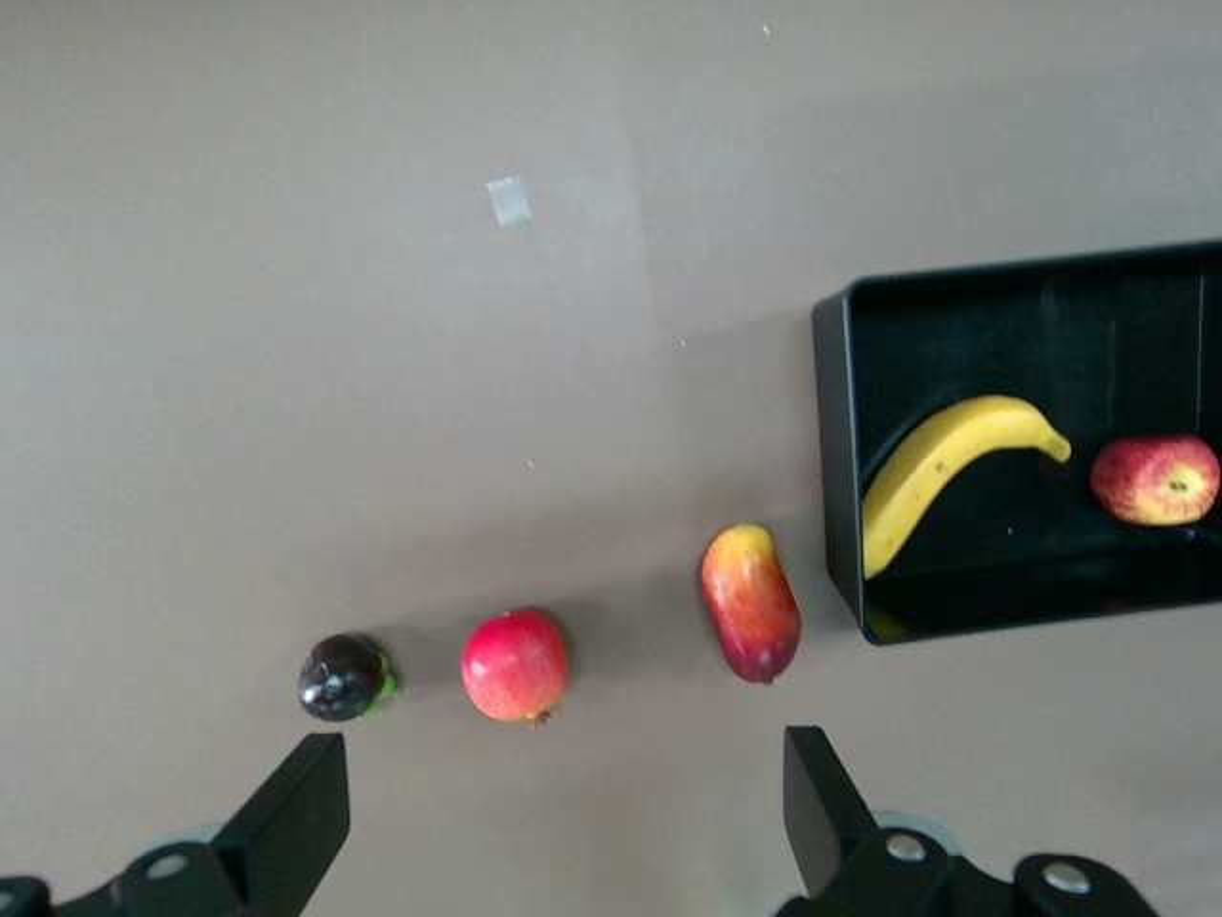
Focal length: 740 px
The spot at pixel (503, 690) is 2.7 in above the table.
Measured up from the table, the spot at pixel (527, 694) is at 2.7 in.
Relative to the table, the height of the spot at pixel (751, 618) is 2.2 in.
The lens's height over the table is 21.7 in.
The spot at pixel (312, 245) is 0.0 in above the table.
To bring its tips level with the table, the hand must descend 15.8 in.
